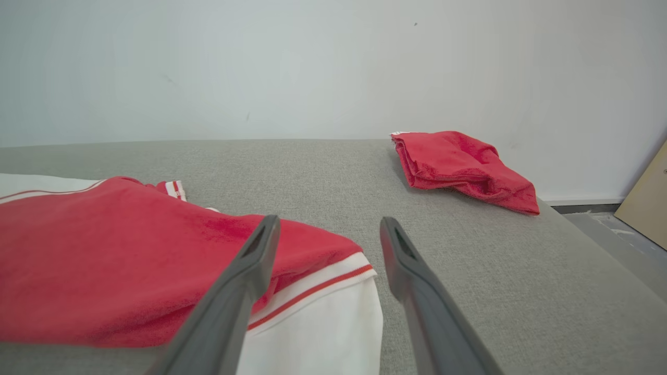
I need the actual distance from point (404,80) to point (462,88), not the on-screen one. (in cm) 15.4 cm.
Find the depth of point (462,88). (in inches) 24.6 in.
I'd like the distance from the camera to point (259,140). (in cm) 43.8 cm.
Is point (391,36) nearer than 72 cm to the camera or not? Yes.
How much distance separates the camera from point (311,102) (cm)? 61.2 cm.
